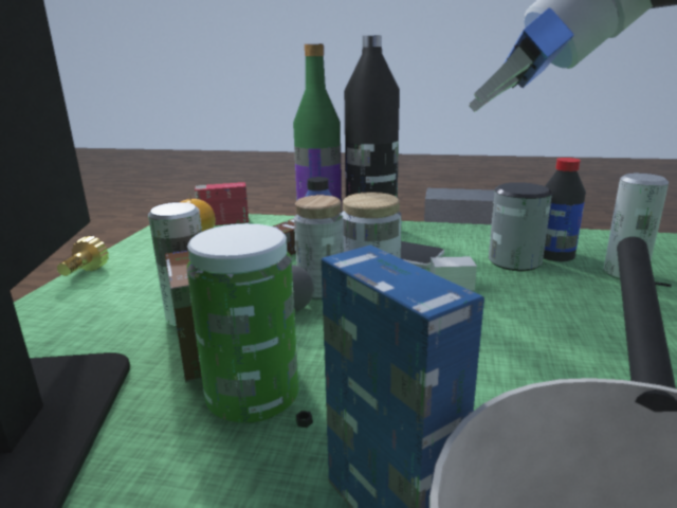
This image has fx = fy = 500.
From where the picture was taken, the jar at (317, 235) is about 23 inches away.
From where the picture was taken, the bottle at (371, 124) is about 30 inches away.
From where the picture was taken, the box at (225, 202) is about 36 inches away.
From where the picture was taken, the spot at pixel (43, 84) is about 20 inches away.
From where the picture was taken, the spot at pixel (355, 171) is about 32 inches away.
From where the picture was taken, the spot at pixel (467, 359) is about 10 inches away.
